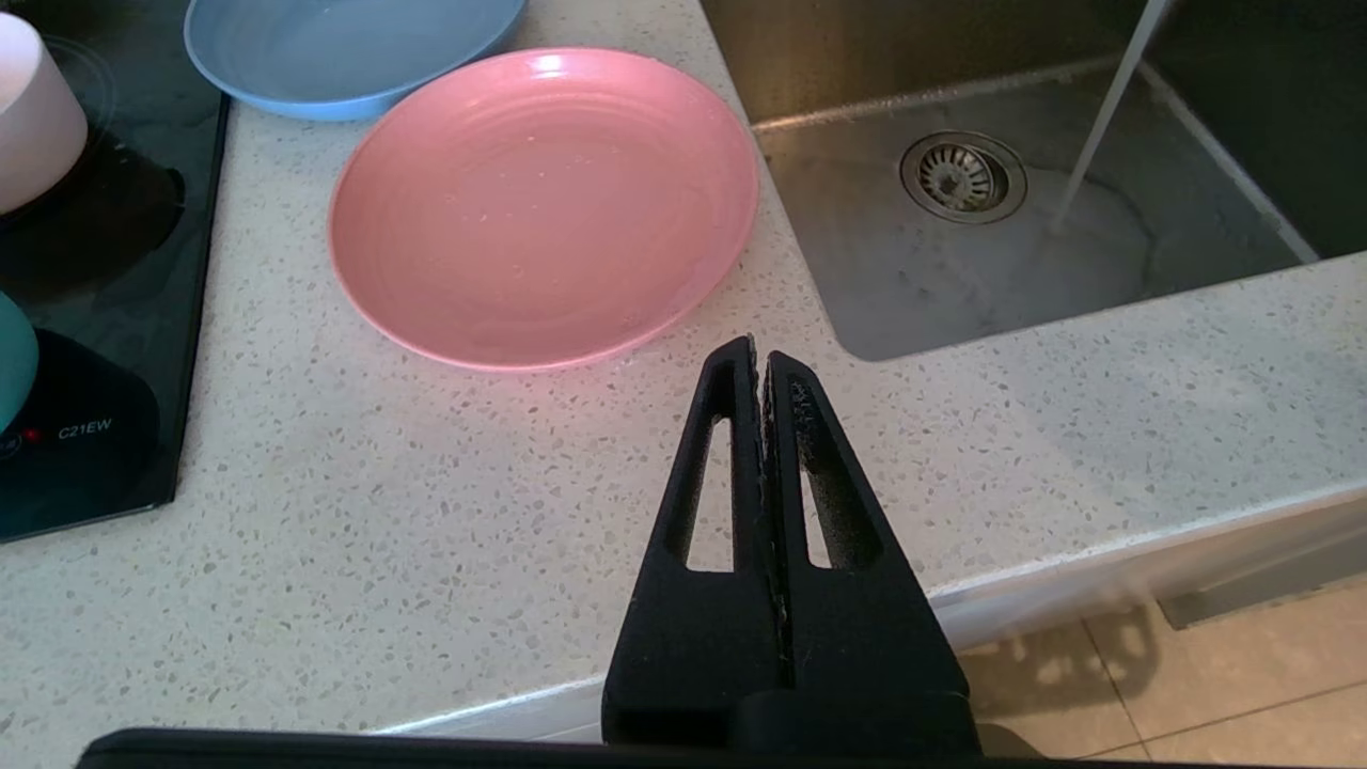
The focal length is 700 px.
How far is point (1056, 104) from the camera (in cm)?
67.9
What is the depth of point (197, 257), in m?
0.357
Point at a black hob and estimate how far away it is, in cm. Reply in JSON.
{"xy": [107, 241], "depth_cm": 36.6}
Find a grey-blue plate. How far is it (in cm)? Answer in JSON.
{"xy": [320, 60], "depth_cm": 43.8}
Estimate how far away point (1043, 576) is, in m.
0.268
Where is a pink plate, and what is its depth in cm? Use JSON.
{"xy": [548, 193], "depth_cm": 37.2}
